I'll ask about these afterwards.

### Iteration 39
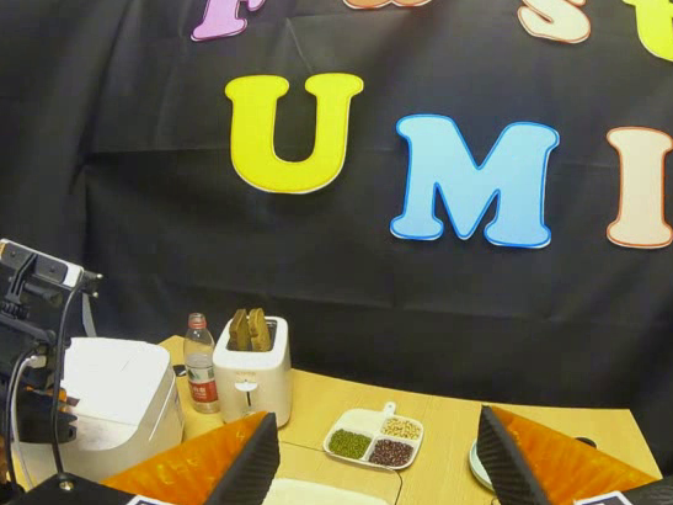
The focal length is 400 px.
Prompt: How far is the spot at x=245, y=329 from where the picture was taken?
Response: 26.2 in

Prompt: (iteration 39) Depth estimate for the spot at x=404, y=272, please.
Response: 32.1 in

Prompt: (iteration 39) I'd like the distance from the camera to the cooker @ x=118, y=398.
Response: 16.6 in


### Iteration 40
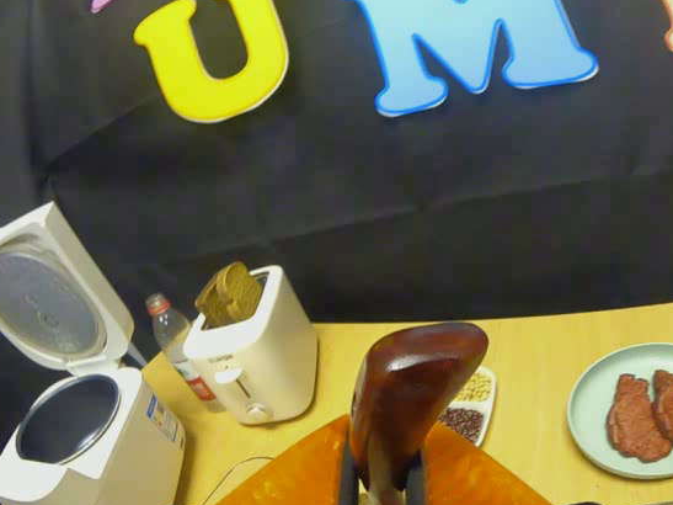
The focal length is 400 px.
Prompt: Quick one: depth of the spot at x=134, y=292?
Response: 35.2 in

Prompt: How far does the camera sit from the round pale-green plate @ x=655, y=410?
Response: 10.1 in

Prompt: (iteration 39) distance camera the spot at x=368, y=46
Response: 30.7 in

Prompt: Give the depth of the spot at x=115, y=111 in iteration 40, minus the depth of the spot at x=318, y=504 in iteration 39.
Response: 11.0 in


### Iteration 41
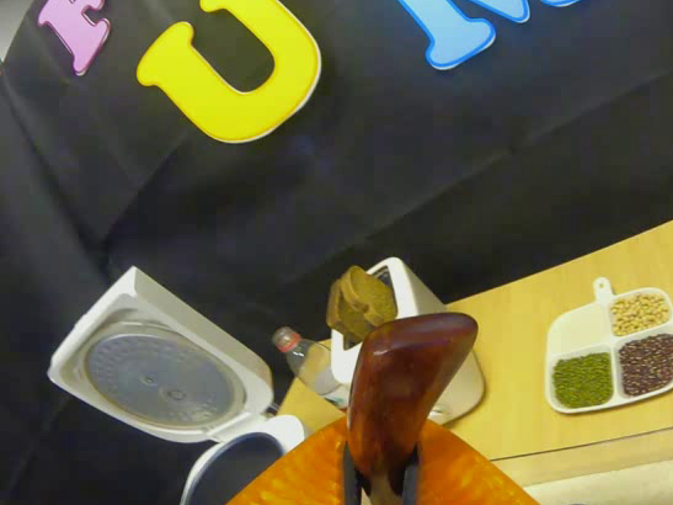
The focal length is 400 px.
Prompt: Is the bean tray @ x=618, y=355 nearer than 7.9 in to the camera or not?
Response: nope

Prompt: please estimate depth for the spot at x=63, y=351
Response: 13.0 in

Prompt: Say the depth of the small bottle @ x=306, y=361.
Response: 17.1 in

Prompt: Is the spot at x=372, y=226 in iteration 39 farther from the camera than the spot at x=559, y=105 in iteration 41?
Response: yep

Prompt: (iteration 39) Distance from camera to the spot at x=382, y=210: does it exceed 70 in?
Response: nope

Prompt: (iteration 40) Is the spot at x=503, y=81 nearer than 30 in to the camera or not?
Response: yep

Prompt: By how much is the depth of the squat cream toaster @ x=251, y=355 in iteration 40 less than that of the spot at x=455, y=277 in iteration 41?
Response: 9.2 in

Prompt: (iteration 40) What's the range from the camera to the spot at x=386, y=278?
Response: 26.7 in

